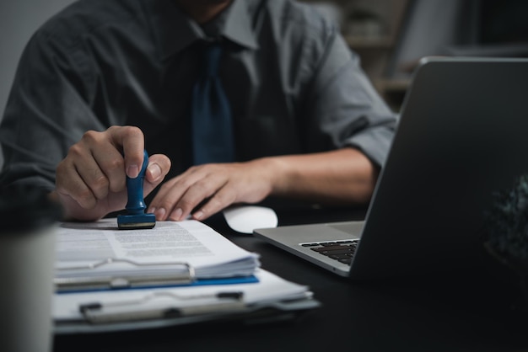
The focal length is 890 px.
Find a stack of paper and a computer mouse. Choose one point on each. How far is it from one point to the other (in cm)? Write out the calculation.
Stack of paper: at (162, 280), depth ≈ 80.7 cm
Computer mouse: at (250, 218), depth ≈ 114.1 cm
Offset in the image plane ≈ 8.4 cm
Depth offset = 114.1 − 80.7 = 33.4 cm
Distance = √(offset in the image plane² + depth offset²) = √(8.4² + 33.4²) = 34.4 cm
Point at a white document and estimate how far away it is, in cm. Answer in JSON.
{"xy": [148, 251], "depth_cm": 88.4}
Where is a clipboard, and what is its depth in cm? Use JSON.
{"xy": [183, 305], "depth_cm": 76.2}
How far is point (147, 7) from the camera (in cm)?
155.3
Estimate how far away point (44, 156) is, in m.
1.332
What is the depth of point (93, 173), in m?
1.027
